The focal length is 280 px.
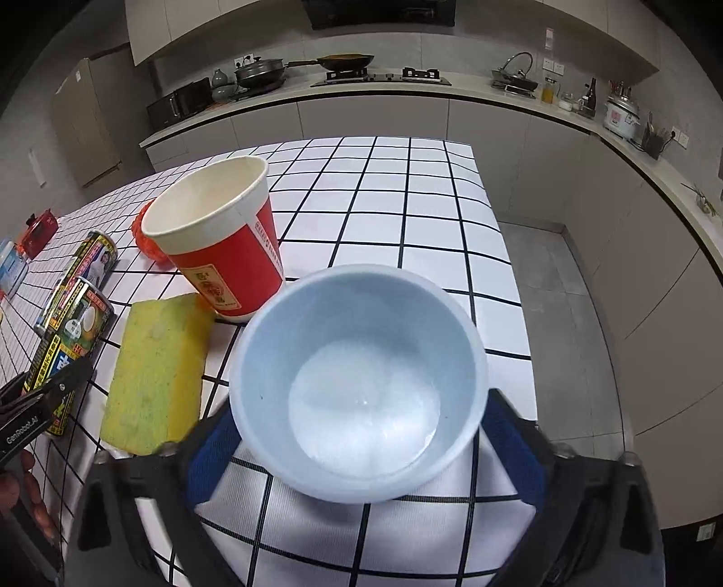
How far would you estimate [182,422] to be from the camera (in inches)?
4.26

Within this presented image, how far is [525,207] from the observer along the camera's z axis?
138.8 cm

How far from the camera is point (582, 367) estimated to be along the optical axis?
0.96m

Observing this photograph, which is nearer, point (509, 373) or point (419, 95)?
point (509, 373)

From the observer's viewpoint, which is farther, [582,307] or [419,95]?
[582,307]

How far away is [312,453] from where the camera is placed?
0.354ft

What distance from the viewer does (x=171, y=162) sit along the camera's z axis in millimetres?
1412

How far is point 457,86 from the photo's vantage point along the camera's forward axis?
38.69 inches

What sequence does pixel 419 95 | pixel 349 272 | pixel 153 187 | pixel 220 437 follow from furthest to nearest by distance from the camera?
pixel 419 95, pixel 153 187, pixel 349 272, pixel 220 437

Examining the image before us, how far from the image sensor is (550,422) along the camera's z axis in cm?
85.3

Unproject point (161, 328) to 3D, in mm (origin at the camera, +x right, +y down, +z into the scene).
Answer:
(-121, 10, 134)

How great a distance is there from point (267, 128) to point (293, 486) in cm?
167.5

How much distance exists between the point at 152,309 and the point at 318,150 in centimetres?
27.9

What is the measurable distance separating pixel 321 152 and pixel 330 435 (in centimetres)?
32.0

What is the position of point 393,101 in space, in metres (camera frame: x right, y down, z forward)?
(0.143, -1.017, 1.055)

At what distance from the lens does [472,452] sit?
11.0 cm

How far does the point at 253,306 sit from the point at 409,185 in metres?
0.18

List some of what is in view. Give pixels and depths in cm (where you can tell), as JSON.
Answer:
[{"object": "red box", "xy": [39, 233]}, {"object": "blue paper cup", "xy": [362, 379], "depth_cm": 12.5}, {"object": "red paper cup", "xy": [226, 239], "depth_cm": 10.9}, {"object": "yellow sponge", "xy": [154, 370], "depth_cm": 11.8}]
